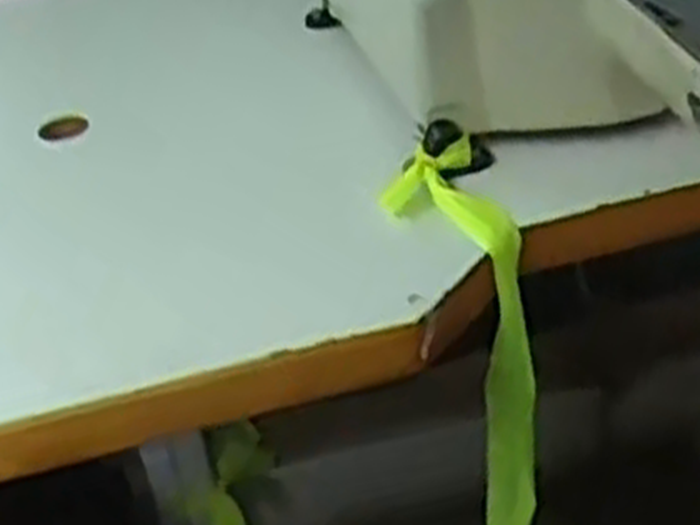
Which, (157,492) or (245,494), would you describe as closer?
(157,492)

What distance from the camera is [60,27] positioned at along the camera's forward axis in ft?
4.75

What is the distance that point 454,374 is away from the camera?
1.21 meters

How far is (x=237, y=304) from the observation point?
1.81 metres

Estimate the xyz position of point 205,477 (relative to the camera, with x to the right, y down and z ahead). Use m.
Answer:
(-0.130, 0.193, 1.120)

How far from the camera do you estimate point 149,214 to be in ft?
5.42

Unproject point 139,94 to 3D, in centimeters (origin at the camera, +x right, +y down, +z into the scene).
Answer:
(-25.1, -19.9, 151.2)

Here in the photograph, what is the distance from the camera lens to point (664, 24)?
70.2 cm

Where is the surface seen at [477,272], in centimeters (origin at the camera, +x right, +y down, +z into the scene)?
(7.9, 0.6, 77.6)

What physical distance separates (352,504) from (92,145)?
22.94 inches

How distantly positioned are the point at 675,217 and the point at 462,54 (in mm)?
170

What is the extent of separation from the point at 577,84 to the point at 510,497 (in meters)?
0.28

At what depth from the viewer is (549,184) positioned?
871 mm

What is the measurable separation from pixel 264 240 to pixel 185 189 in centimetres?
13.5

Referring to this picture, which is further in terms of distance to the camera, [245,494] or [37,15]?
[37,15]

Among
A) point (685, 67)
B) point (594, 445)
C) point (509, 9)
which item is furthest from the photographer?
point (594, 445)

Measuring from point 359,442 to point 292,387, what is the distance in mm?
581

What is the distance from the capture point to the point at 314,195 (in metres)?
1.58

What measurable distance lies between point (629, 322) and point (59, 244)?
811mm

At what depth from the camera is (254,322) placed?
6.001 ft

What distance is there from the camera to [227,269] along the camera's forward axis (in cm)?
175.6

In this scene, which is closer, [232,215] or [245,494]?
[245,494]

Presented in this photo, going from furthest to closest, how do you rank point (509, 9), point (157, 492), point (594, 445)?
point (594, 445), point (157, 492), point (509, 9)
